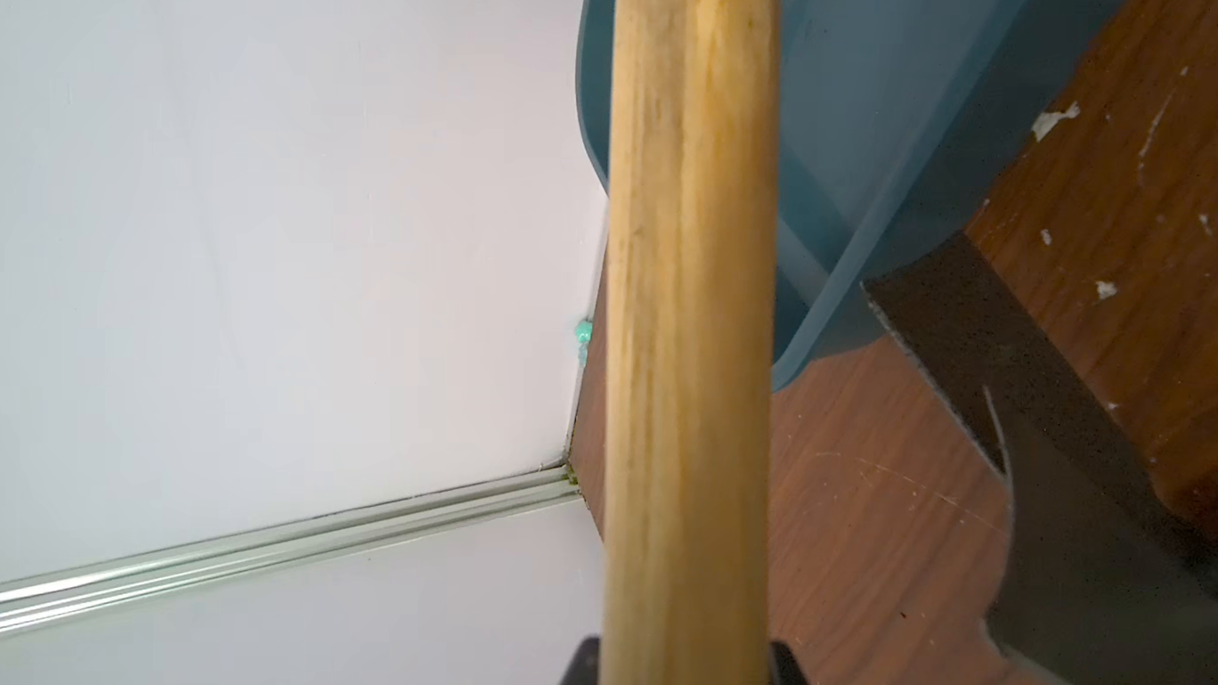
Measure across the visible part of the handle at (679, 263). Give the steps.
Physical span ≈ 2.3 cm
Edge pixels: (605, 262), (774, 266)
Span in pixels = √((774 − 605)² + (266 − 262)²) = 169 px
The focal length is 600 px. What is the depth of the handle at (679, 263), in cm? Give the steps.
Distance = focal length × physical span / span in pixels = 600 × 2.3 / 169 = 8.2 cm
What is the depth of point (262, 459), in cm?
53.0
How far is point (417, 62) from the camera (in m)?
0.407
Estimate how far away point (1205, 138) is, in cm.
15.8
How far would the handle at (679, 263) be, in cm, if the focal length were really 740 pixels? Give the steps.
Distance = focal length × physical span / span in pixels = 740 × 2.3 / 169 = 10.1 cm
